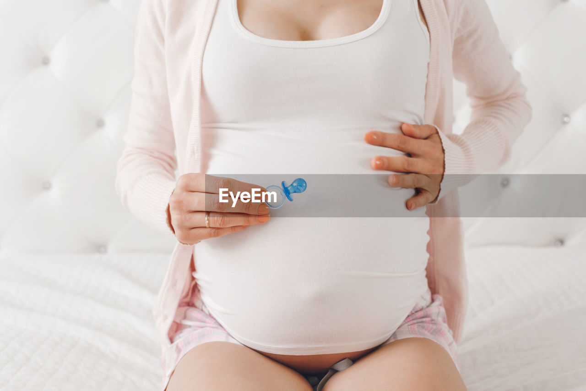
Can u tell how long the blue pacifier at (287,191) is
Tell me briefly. Approximately 52mm.
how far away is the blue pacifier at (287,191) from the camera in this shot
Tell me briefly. Depth: 820mm.
